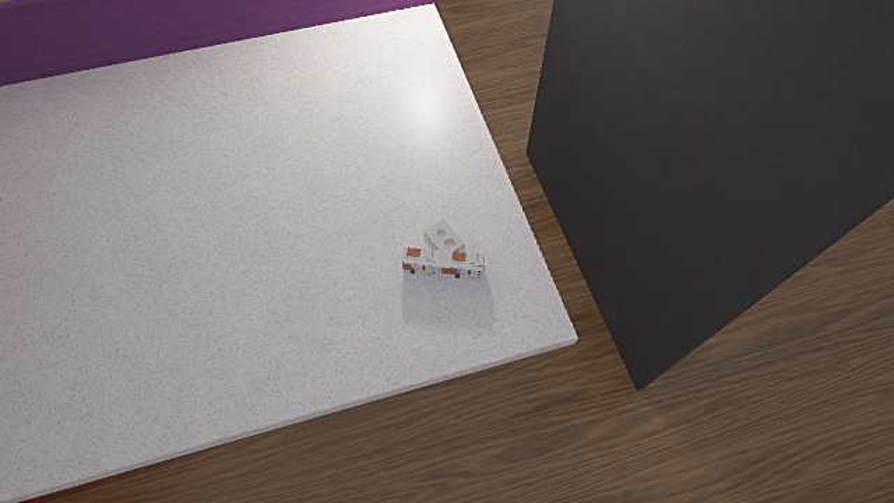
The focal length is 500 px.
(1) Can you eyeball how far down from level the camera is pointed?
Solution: 61°
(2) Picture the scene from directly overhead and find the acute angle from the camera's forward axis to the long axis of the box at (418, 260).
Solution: 81°
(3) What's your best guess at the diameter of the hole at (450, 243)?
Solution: 0.9 inches
